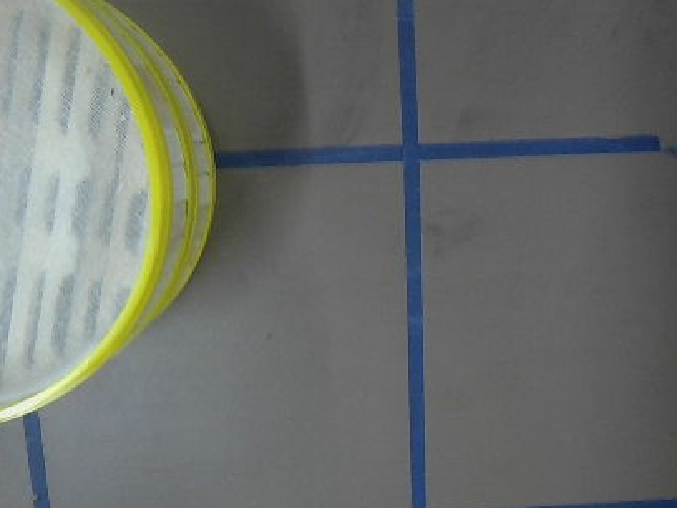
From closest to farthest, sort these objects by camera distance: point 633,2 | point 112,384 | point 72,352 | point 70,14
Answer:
point 70,14 < point 72,352 < point 633,2 < point 112,384

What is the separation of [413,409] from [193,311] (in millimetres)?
153

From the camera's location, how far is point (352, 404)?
492 mm

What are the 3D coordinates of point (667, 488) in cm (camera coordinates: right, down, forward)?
(22.1, 15.7, 49.8)

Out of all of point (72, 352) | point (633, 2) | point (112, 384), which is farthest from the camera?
point (112, 384)

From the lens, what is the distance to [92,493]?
19.74 inches

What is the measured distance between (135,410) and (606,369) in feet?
0.99

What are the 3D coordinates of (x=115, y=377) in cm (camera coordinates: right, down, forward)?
(-14.0, 7.8, 49.1)

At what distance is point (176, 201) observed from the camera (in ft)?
1.21

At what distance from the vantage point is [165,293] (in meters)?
0.40

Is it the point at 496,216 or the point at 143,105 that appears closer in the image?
the point at 143,105

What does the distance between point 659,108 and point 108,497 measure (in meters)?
0.42

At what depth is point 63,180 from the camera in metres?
0.39

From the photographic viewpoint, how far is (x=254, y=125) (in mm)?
468

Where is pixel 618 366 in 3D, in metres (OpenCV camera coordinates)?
(0.181, 0.072, 0.487)

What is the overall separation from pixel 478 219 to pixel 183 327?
19.5 centimetres

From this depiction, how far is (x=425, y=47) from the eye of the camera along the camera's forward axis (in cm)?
46.1

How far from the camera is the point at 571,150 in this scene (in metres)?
0.47

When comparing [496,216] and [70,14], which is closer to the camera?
[70,14]

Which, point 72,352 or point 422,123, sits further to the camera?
point 422,123

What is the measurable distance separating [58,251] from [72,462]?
0.568ft

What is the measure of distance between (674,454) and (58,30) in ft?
1.45

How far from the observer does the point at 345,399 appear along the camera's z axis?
0.49 meters
